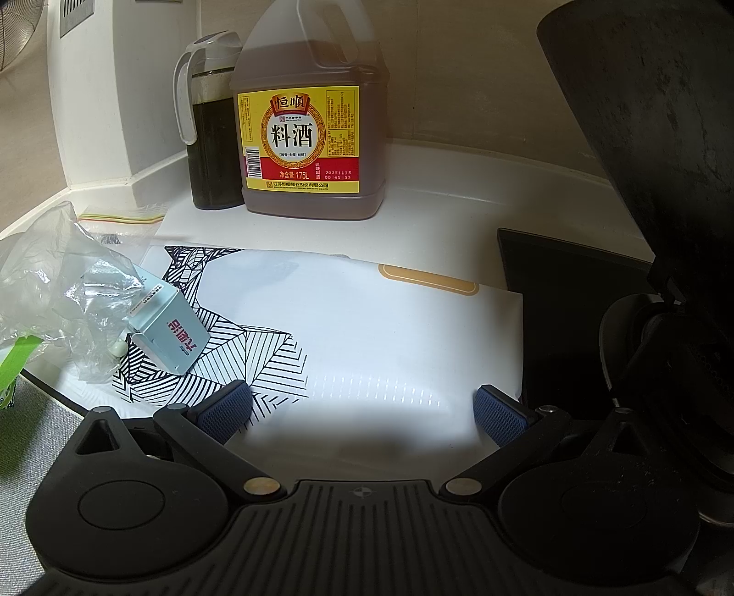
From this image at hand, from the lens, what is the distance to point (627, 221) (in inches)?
11.97

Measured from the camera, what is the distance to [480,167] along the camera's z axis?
0.333 metres

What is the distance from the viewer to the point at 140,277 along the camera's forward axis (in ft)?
0.501

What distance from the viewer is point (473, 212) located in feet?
1.068

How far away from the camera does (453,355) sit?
0.159m

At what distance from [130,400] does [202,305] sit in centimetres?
7.0

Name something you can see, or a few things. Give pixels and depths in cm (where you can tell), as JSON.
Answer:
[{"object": "cooking wine jug", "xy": [312, 124], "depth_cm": 25.5}, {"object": "dark sauce jug", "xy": [207, 124], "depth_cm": 28.5}, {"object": "black pot", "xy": [665, 229]}, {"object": "small grey-blue carton", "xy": [168, 333], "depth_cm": 14.2}]

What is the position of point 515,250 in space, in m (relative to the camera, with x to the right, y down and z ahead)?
(0.122, -0.044, 0.264)

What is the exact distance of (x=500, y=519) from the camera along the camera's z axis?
46mm

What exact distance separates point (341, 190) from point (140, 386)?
0.725 feet

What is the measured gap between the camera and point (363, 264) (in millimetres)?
204

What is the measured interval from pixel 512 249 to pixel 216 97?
31.0 cm

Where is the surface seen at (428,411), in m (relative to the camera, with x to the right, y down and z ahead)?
(0.025, 0.044, 0.137)

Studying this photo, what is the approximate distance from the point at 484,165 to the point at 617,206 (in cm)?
16.3

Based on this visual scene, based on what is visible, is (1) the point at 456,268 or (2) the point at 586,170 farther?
(2) the point at 586,170

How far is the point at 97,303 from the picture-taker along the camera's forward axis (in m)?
0.148

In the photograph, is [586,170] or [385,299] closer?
[385,299]

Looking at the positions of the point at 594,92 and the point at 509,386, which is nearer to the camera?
the point at 594,92
